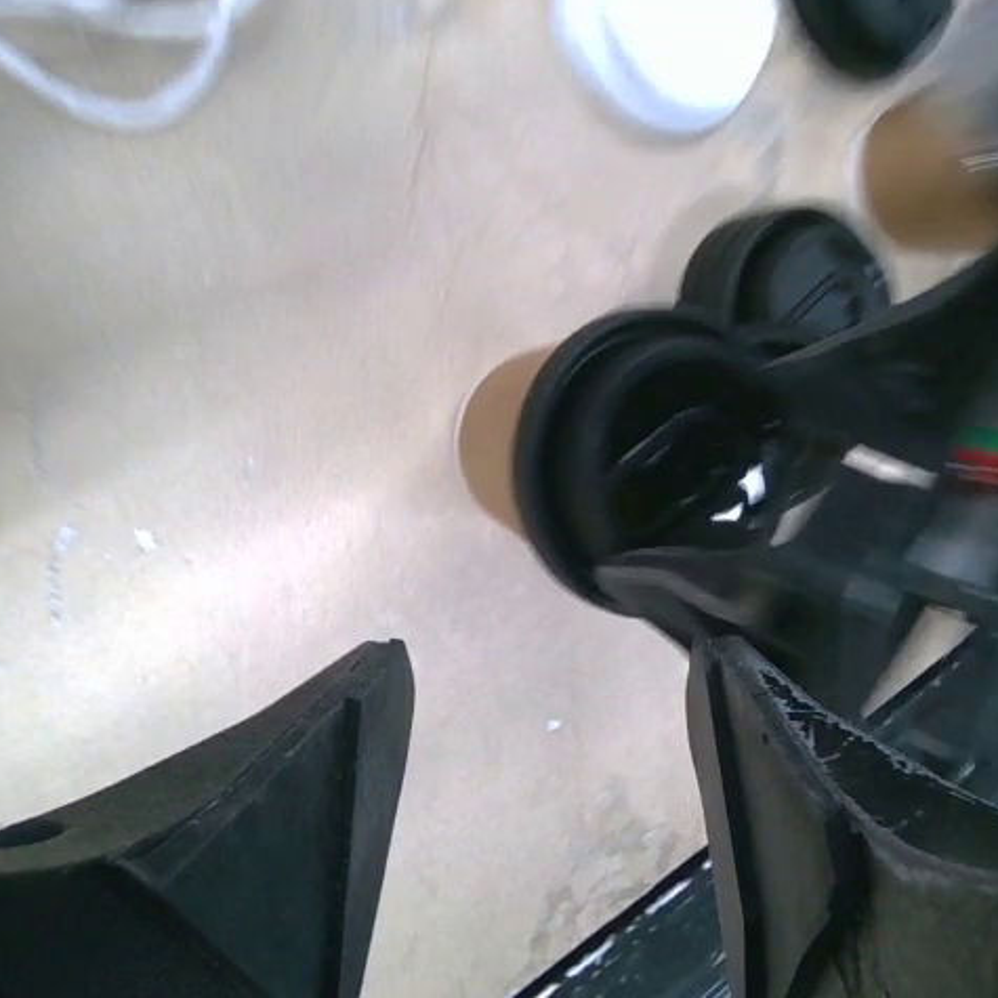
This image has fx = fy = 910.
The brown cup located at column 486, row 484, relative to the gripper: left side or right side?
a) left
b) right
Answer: a)
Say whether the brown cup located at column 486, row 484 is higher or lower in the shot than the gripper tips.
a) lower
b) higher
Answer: b)
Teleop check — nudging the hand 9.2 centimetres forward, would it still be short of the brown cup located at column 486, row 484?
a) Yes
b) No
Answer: a)
